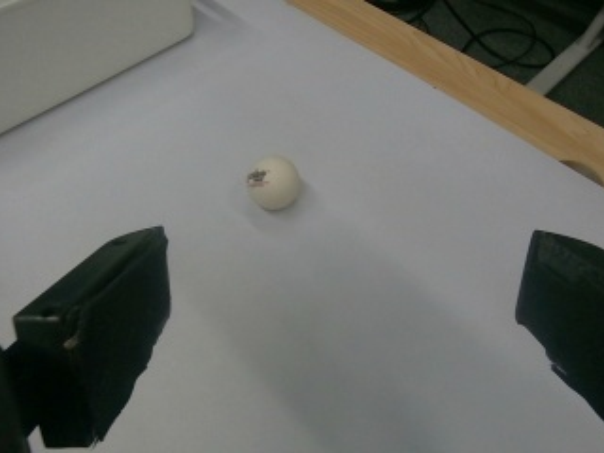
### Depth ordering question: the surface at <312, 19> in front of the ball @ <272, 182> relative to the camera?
nope

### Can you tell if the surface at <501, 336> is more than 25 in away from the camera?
nope

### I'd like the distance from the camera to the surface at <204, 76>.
Maybe 39.5 cm.

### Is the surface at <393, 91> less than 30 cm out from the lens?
nope

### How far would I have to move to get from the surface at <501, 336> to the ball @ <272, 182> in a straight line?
Approximately 18.8 cm.

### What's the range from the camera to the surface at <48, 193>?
Looks like 31.7 cm.

